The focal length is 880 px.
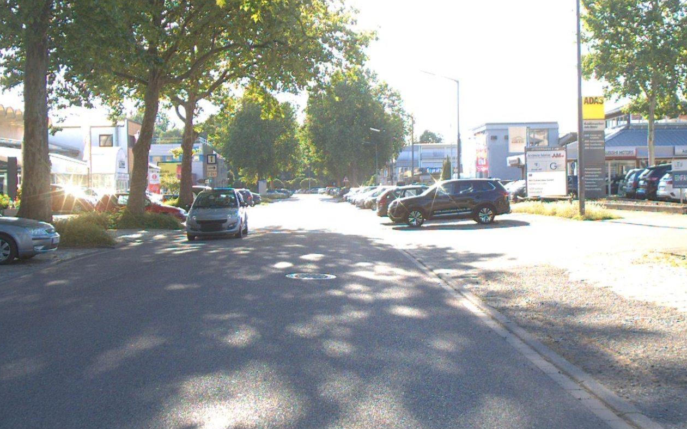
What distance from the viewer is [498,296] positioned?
41.4ft

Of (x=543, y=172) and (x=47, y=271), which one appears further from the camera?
(x=543, y=172)

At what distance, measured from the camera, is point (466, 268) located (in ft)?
54.0

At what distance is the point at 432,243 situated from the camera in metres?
22.8

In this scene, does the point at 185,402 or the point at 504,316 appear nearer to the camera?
the point at 185,402

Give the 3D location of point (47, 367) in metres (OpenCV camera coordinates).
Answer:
(-2.62, 1.29, 7.83)

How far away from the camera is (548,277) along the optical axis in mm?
14023

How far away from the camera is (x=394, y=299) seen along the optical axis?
12390mm

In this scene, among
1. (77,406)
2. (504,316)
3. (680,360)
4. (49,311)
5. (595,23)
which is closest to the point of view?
(77,406)

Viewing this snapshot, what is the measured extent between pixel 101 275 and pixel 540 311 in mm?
8569

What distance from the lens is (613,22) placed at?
43.6 metres

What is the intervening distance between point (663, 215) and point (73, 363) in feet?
79.5

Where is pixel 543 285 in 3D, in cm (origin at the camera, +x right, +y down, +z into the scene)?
(300, 101, 1321)

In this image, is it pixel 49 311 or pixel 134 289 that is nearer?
pixel 49 311

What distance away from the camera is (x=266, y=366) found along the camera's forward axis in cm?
778

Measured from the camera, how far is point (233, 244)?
913 inches

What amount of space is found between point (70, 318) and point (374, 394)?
546cm

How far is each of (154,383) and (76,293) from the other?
22.6 ft

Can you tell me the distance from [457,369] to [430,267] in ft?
30.2

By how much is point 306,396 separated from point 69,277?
10543mm

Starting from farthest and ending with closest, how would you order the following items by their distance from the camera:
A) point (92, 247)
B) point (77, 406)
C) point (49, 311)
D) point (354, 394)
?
1. point (92, 247)
2. point (49, 311)
3. point (354, 394)
4. point (77, 406)

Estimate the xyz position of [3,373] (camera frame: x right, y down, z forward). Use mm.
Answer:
(-2988, 1330, 7779)

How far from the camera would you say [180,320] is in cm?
1030
